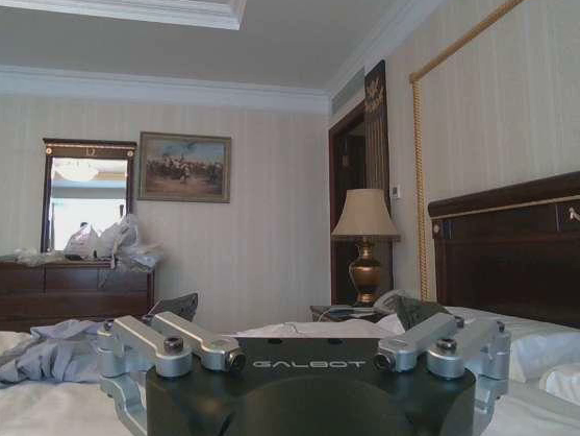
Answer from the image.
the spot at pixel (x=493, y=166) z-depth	1.83 m
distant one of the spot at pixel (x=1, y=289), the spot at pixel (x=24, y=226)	The spot at pixel (x=24, y=226)
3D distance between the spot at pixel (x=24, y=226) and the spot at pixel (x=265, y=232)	2.03 m
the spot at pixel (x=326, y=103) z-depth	4.03 m
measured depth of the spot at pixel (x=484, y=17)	1.89 m
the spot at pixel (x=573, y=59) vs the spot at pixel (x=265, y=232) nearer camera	The spot at pixel (x=573, y=59)
